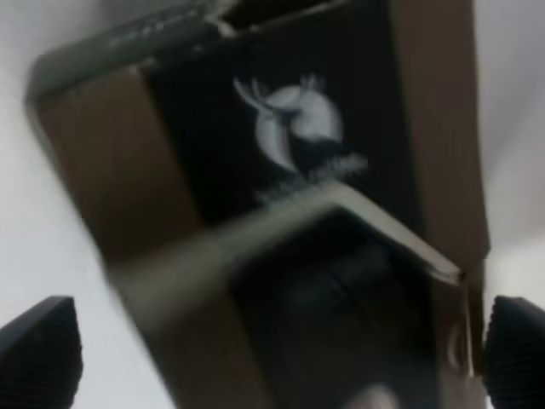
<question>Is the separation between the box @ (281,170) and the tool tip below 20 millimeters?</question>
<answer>No.</answer>
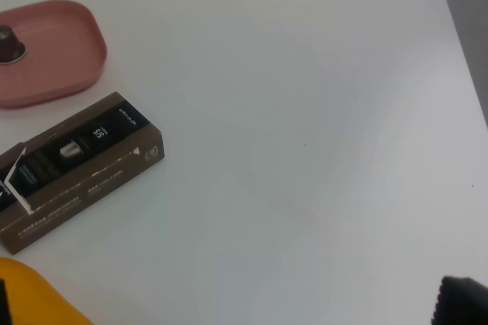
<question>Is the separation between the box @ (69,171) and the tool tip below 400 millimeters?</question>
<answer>Yes.</answer>
